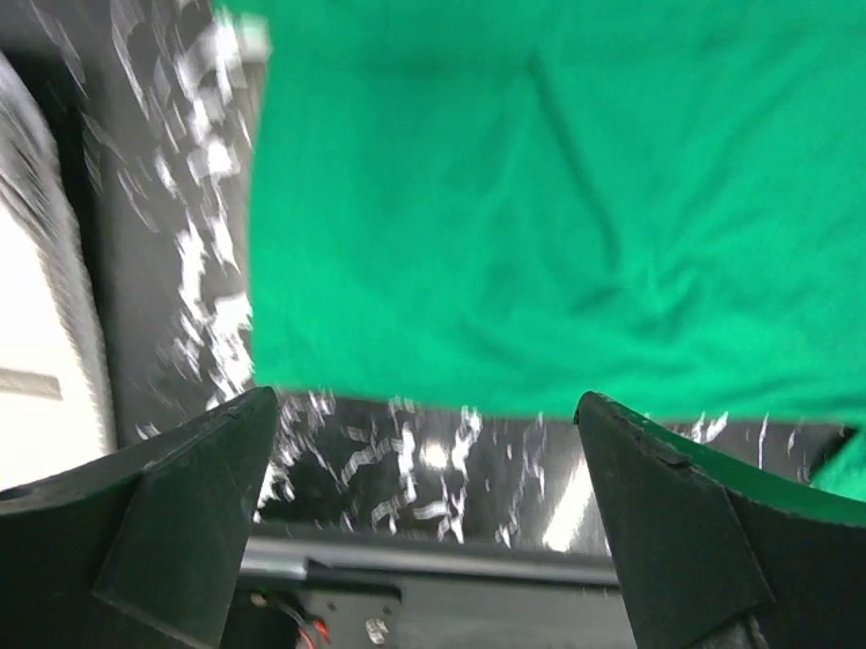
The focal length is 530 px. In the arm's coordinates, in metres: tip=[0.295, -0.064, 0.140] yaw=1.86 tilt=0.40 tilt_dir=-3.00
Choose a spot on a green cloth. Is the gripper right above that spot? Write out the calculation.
Green cloth: pixel (528, 203)
Spot straight below the gripper: (414, 252)
Gap right in the image ≈ 0.055 m
Gap up in the image ≈ 0.026 m
Image right, in the arm's axes = (cos(yaw), sin(yaw)) = (cos(1.86), sin(1.86)) = (-0.285, 0.958)
Image up, in the arm's axes = (-sin(yaw), cos(yaw)) = (-0.958, -0.285)
Move = gap right · image right + gap up · image up = 0.055 · (-0.285, 0.958) + 0.026 · (-0.958, -0.285) = (-0.041, 0.045) m
Goal = tip + move = (0.295, -0.064) + (-0.041, 0.045) = (0.254, -0.019) m
Length of the move = √((-0.041)² + 0.045²) = 0.061 m
Lined up (within 0.02 m)? 0.061 ≥ 0.02, so no
